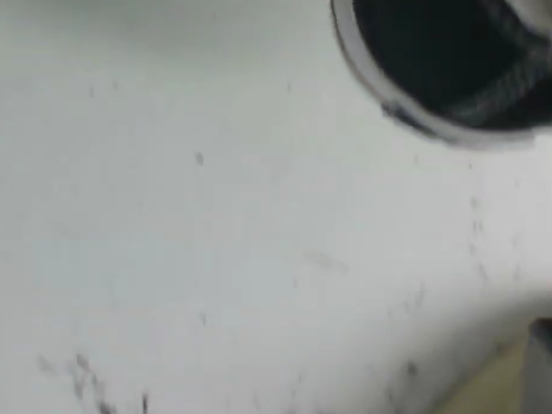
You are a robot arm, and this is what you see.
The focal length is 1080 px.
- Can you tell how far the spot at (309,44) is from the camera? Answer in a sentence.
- Seen from the camera, the spot at (309,44) lies at a depth of 321 millimeters.
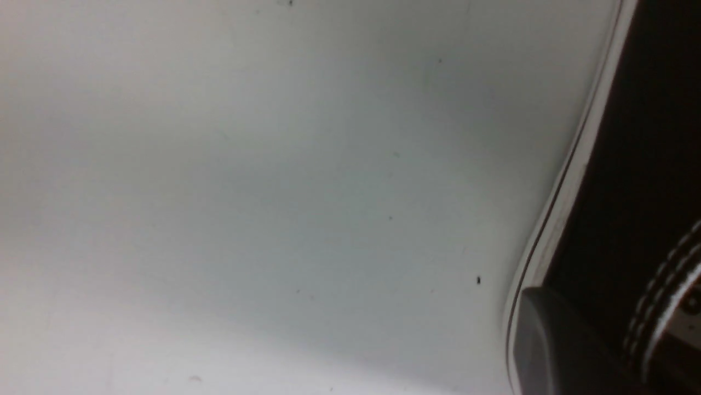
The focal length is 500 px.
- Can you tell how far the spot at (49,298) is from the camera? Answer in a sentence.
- Seen from the camera, the spot at (49,298) lies at a depth of 167 millimeters.
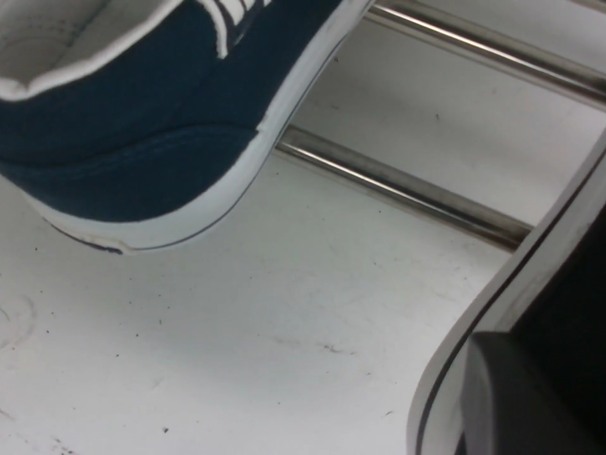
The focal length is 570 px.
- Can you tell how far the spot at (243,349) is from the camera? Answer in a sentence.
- Seen from the camera, the spot at (243,349) lies at a depth of 243 millimeters.
